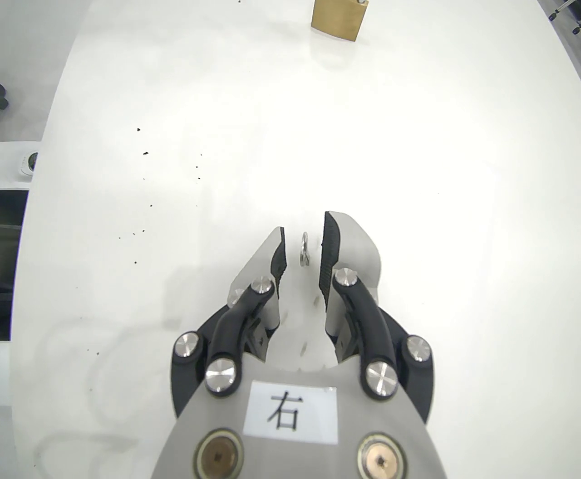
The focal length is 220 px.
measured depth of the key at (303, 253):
14.5 centimeters.
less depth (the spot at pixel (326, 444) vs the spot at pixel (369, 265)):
The spot at pixel (326, 444).
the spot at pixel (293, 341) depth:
13.2 centimeters.
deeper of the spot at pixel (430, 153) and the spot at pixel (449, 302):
The spot at pixel (430, 153).
